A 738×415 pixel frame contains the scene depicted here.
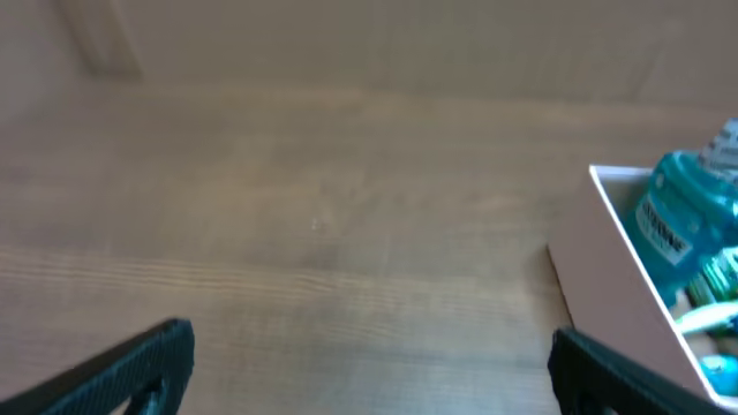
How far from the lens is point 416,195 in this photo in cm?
43.5

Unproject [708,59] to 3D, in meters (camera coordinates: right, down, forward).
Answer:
(0.498, -0.220, 0.546)

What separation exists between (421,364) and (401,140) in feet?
1.017

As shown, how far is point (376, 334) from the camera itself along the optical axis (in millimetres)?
312

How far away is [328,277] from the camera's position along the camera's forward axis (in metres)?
0.352

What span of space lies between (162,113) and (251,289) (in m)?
0.366

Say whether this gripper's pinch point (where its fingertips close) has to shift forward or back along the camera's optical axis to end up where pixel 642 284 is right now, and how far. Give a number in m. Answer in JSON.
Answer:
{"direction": "forward", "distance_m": 0.134}

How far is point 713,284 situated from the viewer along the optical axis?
31.9 centimetres

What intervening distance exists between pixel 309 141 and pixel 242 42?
21.2 centimetres

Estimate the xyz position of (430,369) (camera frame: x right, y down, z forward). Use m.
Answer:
(0.047, 0.126, 0.293)

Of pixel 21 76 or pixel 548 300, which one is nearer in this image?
pixel 548 300

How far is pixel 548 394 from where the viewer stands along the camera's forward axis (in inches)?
11.02

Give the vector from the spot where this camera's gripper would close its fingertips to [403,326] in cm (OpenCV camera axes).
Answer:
(2.9, 6.7, 22.3)

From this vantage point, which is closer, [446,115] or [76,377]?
[76,377]

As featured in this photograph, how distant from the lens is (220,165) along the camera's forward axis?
47.0 centimetres

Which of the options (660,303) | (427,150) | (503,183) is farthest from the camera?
(427,150)

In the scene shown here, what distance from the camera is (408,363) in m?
0.295

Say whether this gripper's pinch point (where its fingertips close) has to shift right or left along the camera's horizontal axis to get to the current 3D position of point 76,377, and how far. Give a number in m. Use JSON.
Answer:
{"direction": "left", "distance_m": 0.049}

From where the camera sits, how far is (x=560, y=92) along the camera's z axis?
1.961 feet

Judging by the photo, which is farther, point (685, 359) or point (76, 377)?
point (685, 359)

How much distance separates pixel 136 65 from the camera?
2.025 ft

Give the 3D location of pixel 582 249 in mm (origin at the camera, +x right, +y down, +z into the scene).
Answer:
(172, 33, 301)

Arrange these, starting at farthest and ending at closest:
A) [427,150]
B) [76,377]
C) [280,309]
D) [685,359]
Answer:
[427,150]
[280,309]
[685,359]
[76,377]

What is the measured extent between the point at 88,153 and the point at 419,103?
0.466 m

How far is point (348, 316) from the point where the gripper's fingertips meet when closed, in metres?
0.237

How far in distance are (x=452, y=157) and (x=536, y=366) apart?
0.274 m

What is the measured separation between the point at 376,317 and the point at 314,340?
0.183ft
